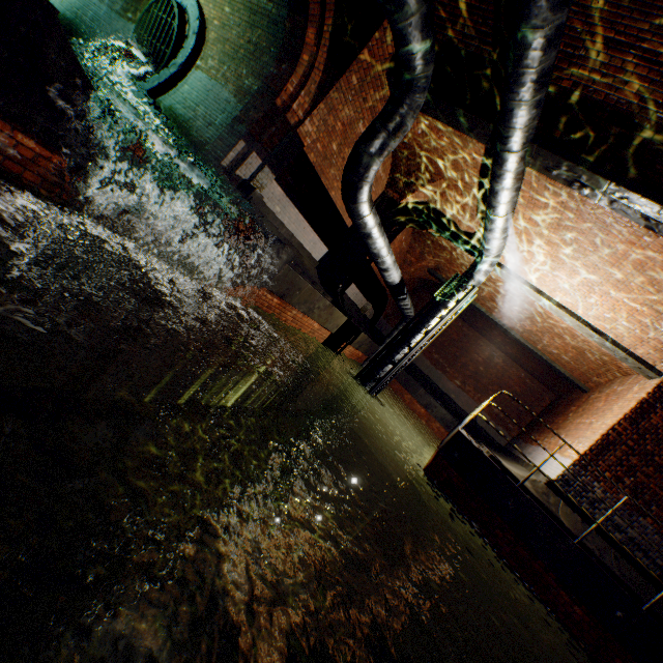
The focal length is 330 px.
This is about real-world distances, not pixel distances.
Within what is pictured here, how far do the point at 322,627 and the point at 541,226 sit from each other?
992cm

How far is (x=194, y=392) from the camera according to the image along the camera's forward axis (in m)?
8.13

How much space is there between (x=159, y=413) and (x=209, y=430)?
5.53 feet

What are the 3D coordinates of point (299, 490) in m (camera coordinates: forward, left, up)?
(10.71, 1.02, -5.14)

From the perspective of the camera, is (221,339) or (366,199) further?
(221,339)

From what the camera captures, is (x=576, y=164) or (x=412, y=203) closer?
(x=576, y=164)

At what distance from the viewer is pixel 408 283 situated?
18844mm

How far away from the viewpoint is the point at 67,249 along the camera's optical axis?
4355 millimetres

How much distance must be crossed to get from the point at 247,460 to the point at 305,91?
943 cm

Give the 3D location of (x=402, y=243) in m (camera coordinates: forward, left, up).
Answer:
(15.07, -3.23, 3.98)

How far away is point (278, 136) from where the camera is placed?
7.40 meters

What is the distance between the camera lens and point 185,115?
909 centimetres

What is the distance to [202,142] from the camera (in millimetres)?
8586

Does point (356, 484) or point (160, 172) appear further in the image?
point (356, 484)

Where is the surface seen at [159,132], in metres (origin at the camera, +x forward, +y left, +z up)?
(8.58, 4.46, 5.16)

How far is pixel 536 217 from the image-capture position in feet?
25.3

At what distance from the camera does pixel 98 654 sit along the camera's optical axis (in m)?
4.38

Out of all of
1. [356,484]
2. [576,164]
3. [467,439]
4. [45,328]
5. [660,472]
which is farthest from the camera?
[356,484]

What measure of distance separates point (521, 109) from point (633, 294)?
16.8 ft

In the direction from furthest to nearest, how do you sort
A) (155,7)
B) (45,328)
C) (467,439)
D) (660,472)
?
(155,7)
(660,472)
(467,439)
(45,328)

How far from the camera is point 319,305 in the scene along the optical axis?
9133 mm

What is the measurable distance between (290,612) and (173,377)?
17.3 ft

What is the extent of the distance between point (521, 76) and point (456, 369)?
16.3m
